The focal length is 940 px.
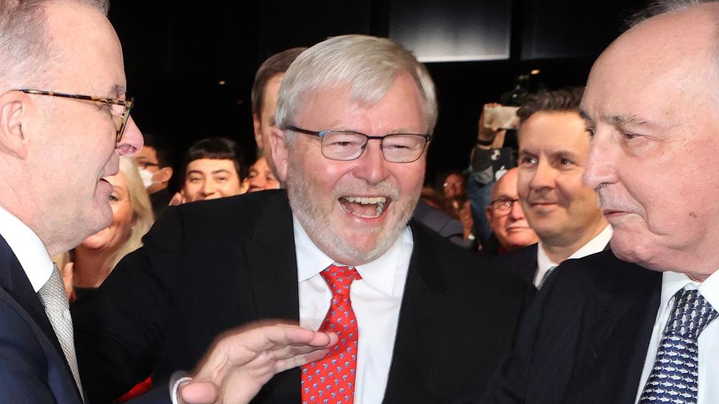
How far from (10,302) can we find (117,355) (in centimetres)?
100

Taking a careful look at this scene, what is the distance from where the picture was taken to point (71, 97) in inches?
60.6

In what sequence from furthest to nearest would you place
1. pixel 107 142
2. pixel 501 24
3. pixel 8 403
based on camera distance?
pixel 501 24, pixel 107 142, pixel 8 403

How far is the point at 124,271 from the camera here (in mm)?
2377

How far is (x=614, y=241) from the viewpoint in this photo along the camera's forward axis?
1769mm

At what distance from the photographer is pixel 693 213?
1.69m

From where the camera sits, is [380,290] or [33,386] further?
[380,290]

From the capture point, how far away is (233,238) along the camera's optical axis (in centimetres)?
240

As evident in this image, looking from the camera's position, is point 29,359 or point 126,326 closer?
point 29,359

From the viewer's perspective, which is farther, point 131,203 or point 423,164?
point 131,203

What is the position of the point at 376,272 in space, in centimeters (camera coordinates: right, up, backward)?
(4, -18, -238)

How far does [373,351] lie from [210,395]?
548 millimetres

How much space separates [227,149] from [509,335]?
10.2 ft

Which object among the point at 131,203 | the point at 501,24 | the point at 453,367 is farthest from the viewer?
the point at 501,24

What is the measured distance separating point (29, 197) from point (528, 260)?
2293 millimetres

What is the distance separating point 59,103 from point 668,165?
1062 millimetres

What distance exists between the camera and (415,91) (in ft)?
8.00

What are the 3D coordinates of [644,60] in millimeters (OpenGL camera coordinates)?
(528, 262, -1746)

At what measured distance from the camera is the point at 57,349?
4.42ft

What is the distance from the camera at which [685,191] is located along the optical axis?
1.70 meters

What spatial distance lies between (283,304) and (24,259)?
898 millimetres

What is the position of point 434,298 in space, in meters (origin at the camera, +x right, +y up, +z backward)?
(0.18, -0.24, -2.31)

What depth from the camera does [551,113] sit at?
343cm
